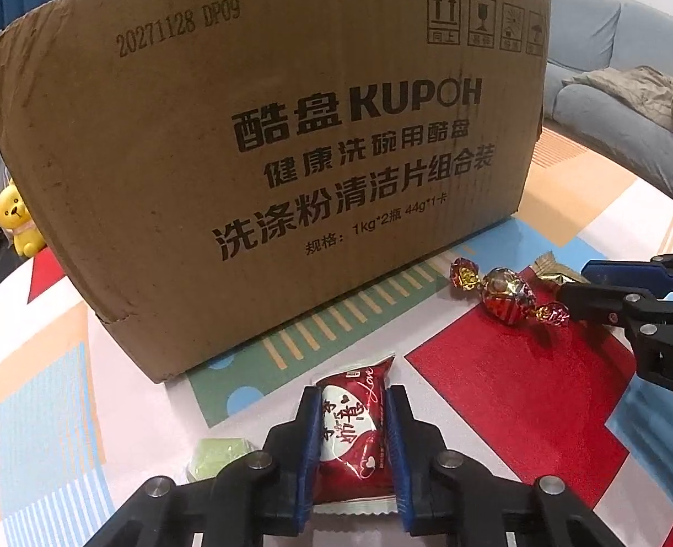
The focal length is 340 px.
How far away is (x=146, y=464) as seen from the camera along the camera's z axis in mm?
110

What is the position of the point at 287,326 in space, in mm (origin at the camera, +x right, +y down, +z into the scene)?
(-23, 24, 155)

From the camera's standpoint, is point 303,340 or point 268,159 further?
point 303,340

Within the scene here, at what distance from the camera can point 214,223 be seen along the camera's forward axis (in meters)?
0.10

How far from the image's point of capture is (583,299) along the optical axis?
0.424 ft

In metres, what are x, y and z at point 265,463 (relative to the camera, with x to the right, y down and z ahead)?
(-0.017, 0.045, 0.071)

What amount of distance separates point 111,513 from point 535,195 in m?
0.33

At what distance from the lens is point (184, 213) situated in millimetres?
95

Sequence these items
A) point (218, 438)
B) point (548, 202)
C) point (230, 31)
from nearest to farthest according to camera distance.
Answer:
point (230, 31), point (218, 438), point (548, 202)

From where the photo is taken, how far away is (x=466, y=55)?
0.349ft

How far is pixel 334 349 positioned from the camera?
14.5cm

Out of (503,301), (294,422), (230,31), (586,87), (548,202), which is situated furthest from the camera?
(586,87)

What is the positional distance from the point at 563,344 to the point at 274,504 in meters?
0.14

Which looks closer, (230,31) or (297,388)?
(230,31)

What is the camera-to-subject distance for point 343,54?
3.49 inches

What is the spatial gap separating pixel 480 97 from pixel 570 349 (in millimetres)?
122

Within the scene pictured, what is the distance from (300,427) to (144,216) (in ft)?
0.25

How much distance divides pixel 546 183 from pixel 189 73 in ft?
0.89

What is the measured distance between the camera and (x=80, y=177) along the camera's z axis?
0.231ft

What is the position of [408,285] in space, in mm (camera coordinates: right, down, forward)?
(36, 6, 168)

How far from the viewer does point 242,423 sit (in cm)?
12.3

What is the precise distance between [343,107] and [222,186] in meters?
0.04
